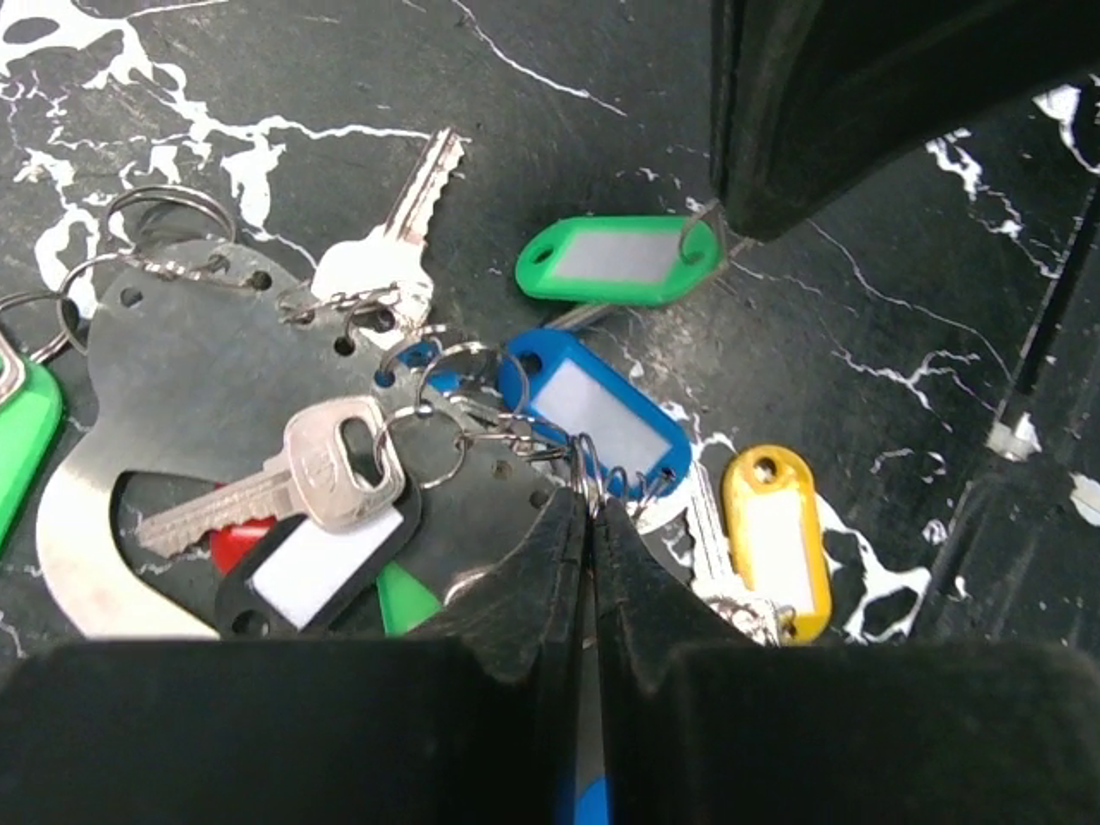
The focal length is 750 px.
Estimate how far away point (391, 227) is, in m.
0.163
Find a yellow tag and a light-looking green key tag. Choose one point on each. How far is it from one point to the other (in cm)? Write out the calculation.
Yellow tag: pixel (777, 550), depth ~ 17.9 cm
Light-looking green key tag: pixel (595, 258), depth ~ 15.4 cm
Gap in the image plane ~ 7.8 cm
Depth gap = 17.9 - 15.4 = 2.5 cm
Distance = sqrt(gap in the image plane**2 + depth gap**2) = sqrt(7.8**2 + 2.5**2) = 8.2 cm
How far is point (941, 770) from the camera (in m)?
0.030
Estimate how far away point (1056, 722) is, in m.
0.031
